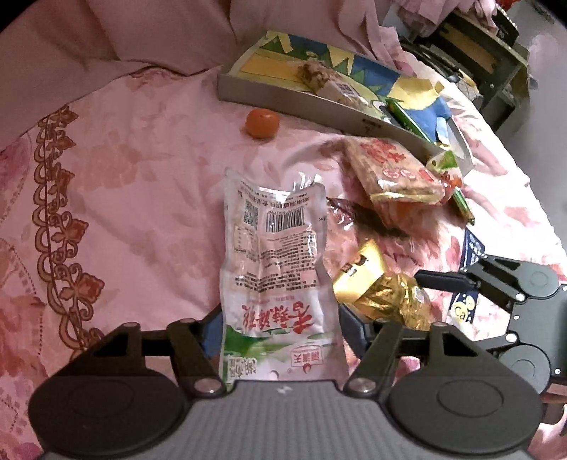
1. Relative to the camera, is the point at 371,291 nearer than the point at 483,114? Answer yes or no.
yes
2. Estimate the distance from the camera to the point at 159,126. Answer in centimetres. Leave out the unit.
20.9
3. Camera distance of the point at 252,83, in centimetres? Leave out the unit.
24.8
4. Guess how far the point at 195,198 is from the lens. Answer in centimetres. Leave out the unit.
19.1
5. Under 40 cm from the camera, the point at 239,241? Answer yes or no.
yes
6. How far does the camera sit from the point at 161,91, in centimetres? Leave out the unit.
23.4
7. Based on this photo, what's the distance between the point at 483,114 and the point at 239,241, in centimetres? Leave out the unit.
199.9
